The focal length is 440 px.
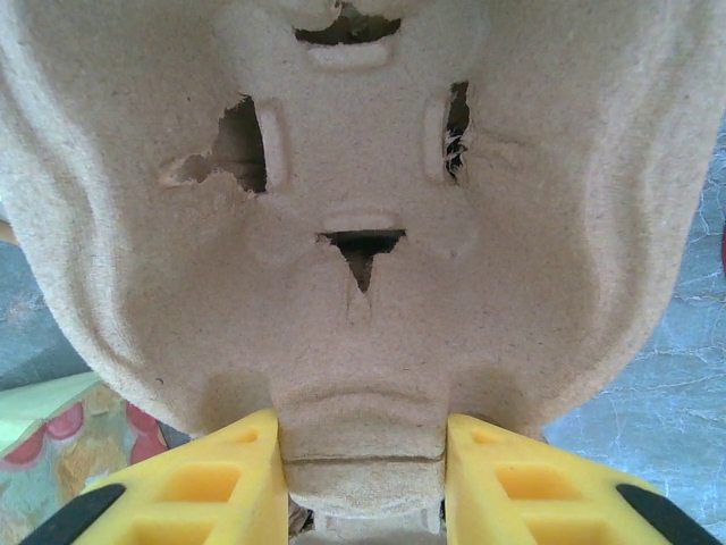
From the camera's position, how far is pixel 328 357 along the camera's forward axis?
8.7 cm

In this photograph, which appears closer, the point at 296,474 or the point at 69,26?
the point at 69,26

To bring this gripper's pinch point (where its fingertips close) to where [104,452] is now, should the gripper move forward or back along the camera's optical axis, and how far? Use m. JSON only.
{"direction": "forward", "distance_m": 0.094}

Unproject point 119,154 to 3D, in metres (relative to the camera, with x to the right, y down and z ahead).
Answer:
(-0.042, -0.019, 0.074)

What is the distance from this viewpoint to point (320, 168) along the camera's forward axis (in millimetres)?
104

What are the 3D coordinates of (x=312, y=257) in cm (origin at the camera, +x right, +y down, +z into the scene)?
(-1.3, -0.3, 10.2)

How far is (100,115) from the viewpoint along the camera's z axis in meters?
0.071

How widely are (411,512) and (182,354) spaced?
5.8cm

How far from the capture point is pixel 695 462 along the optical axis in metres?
0.207

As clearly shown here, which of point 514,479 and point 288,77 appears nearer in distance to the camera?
point 514,479

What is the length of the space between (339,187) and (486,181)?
0.111 ft

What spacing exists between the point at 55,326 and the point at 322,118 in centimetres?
19.4

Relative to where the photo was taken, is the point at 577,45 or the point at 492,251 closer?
the point at 577,45

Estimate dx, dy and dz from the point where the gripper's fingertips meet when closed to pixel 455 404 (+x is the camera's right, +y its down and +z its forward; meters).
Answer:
(0.018, -0.007, -0.003)

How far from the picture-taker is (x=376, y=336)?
8.8cm

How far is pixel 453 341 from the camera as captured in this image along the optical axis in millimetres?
89

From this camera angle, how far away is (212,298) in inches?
3.69

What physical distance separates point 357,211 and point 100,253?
5.5 centimetres

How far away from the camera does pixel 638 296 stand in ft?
0.248

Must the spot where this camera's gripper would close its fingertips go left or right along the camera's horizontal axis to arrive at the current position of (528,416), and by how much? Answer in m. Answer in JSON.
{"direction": "right", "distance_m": 0.031}

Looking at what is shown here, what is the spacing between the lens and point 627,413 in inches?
8.04

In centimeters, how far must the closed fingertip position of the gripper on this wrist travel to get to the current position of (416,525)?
2.6

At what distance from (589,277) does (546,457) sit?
31 millimetres

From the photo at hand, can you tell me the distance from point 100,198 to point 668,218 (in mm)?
93

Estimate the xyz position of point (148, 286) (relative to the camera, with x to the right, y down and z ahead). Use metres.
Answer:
(-0.042, 0.003, 0.083)
